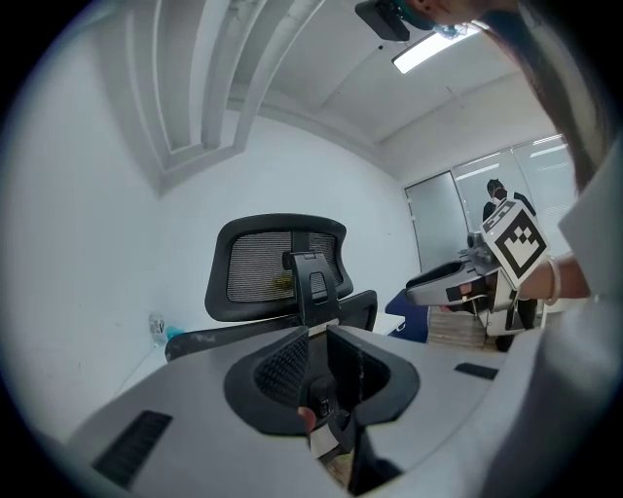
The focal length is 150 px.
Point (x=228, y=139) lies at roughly 84.8 cm from the camera.
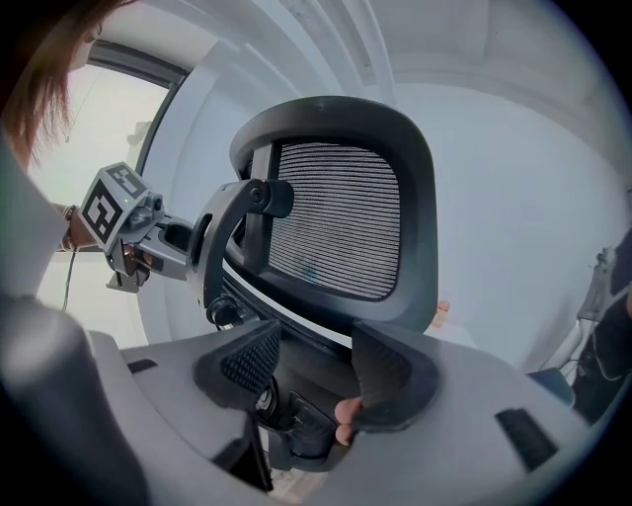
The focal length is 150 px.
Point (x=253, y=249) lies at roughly 12.1 cm from the camera.
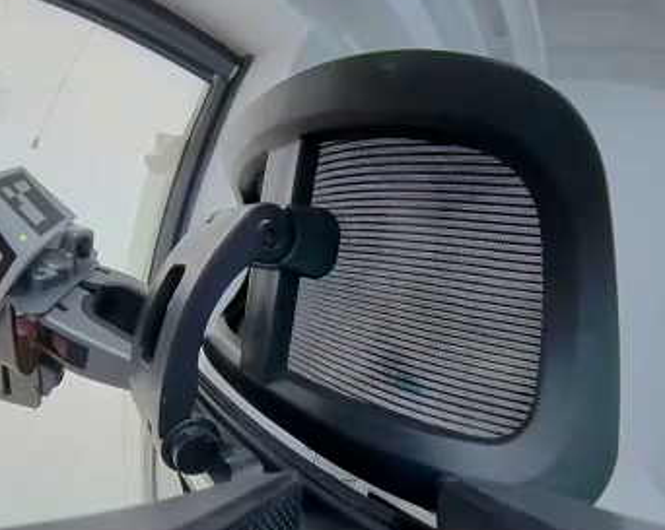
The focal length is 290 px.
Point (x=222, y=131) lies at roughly 83.7 cm from the camera.
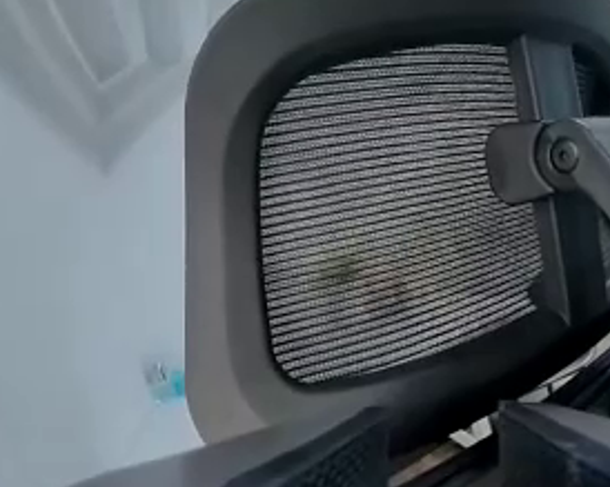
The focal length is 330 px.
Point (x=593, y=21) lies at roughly 9.5 cm from the camera.
